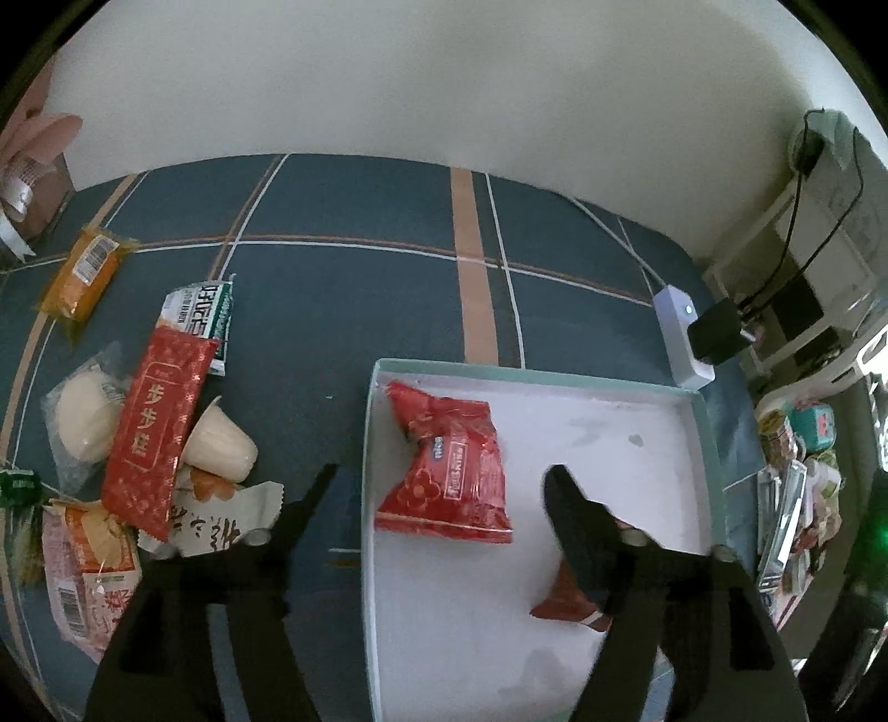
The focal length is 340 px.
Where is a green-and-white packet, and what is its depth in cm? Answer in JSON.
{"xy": [203, 314], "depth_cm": 17.4}
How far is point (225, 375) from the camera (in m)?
0.189
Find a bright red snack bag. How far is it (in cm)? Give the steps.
Position in the image: (450, 464)
Endpoints: (442, 536), (455, 398)
Apparent size = sqrt((455 - 442)**2 + (536 - 398)**2) = 139 px
Real size ~ 7.2 cm
Distance = focal length * real size / apparent size = 340 * 7.2 / 139 = 17.6 cm
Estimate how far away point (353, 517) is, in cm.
17.8
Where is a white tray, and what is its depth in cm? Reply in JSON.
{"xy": [698, 416], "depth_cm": 25.6}
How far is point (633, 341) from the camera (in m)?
0.297
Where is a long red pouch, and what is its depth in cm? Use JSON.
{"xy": [156, 428], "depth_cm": 13.1}
